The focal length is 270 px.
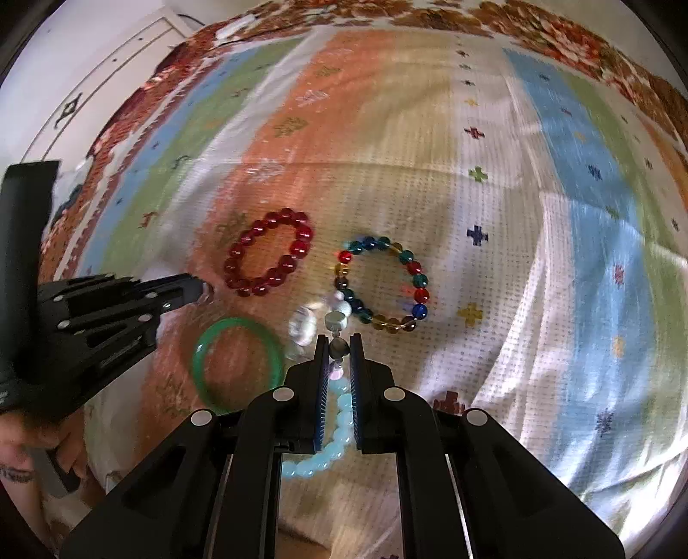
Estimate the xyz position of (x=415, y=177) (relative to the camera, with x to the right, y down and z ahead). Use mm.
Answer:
(57, -82, 191)

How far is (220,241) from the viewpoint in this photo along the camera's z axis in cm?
21.0

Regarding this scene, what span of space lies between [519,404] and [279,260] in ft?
0.618

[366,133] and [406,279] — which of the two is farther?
[366,133]

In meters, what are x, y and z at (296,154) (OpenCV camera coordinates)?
(-0.045, -0.121, 0.230)

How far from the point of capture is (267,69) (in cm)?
33.2

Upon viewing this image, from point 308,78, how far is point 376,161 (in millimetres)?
216

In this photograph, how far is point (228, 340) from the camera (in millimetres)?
176

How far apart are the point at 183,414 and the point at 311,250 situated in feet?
0.539

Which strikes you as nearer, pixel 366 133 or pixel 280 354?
pixel 280 354

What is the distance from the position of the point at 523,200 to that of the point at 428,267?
103mm

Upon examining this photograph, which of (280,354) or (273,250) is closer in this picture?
(280,354)

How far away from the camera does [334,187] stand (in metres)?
0.204

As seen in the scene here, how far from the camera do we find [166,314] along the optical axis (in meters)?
0.194

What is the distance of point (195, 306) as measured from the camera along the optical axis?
0.632 ft

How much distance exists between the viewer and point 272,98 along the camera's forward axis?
284 millimetres

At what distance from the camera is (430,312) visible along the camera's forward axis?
0.156 meters
